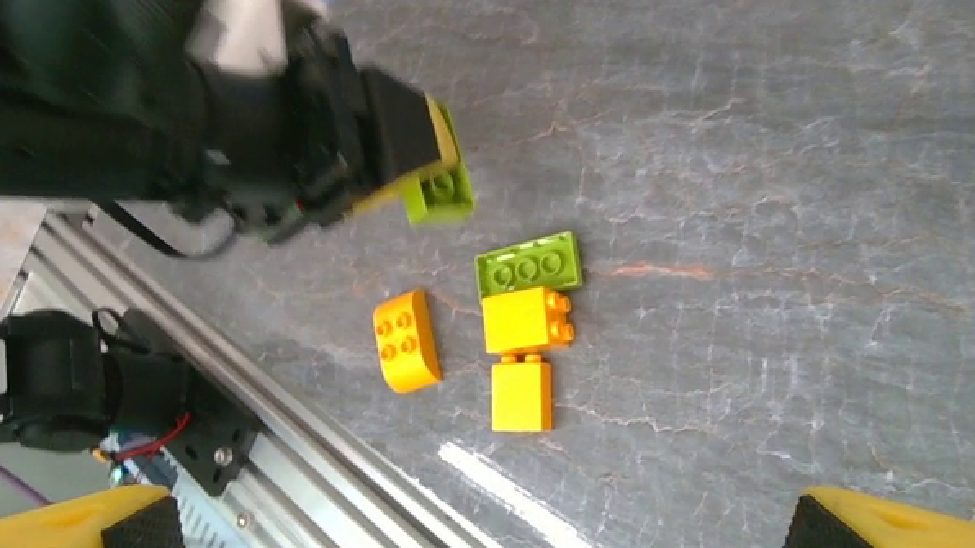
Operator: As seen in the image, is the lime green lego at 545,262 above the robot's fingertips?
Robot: Yes.
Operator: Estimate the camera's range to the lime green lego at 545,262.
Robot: About 37.9 cm from the camera.
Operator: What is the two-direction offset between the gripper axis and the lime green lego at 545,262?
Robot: It's 3.8 cm to the right and 8.7 cm down in the gripper's frame.
